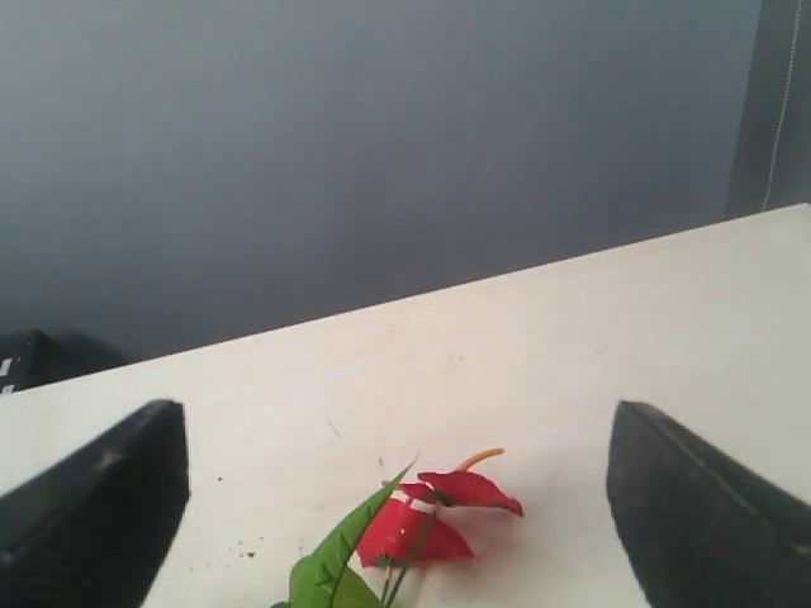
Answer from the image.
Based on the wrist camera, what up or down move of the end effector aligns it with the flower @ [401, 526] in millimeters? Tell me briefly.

Estimate: 241 mm down.

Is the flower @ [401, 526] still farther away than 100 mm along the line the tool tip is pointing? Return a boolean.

True

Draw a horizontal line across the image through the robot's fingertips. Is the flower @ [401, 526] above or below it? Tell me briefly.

In the image, the flower @ [401, 526] is below the robot's fingertips.

